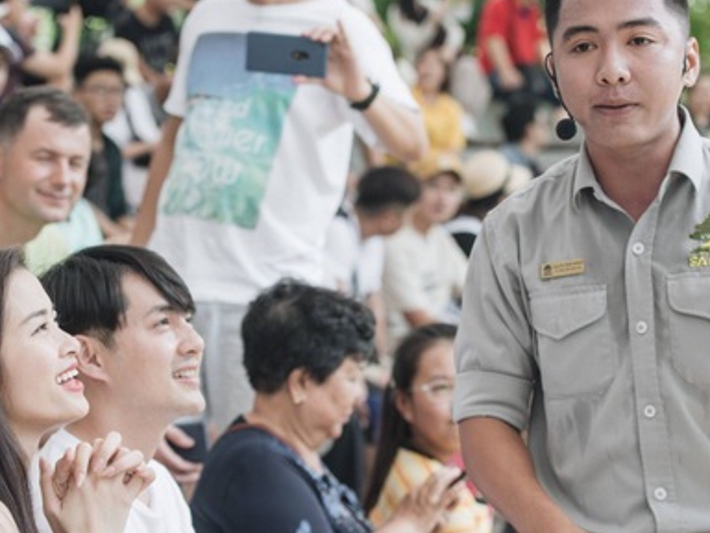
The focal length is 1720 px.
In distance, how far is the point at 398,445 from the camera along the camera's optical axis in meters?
5.03

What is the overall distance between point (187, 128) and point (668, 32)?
2.39 meters

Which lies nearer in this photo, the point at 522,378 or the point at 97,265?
the point at 522,378

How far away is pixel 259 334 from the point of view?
443 cm

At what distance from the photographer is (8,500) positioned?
2870mm

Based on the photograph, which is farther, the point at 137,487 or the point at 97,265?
the point at 97,265

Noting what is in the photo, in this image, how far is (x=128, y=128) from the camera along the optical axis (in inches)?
328

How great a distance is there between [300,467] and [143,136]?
4462 mm

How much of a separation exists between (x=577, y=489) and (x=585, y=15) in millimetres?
788

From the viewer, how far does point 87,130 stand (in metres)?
4.94

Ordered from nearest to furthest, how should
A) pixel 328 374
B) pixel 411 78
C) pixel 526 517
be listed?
pixel 526 517 < pixel 328 374 < pixel 411 78

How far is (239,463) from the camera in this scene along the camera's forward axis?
409 cm

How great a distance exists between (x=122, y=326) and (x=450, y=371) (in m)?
1.69

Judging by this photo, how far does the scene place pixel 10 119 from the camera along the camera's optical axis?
481 centimetres

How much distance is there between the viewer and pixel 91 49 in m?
9.60

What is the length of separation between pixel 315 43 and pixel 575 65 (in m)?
1.92

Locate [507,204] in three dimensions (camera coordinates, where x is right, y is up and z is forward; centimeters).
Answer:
(27, 11, 305)

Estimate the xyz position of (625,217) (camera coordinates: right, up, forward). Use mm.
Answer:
(460, 83, 2920)

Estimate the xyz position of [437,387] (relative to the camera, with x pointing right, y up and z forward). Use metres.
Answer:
(0.24, -0.35, 5.03)

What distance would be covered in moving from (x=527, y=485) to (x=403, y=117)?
221cm

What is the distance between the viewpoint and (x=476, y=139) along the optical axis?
1174 cm

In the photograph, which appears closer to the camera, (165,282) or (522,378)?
(522,378)

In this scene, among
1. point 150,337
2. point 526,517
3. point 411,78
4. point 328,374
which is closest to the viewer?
point 526,517
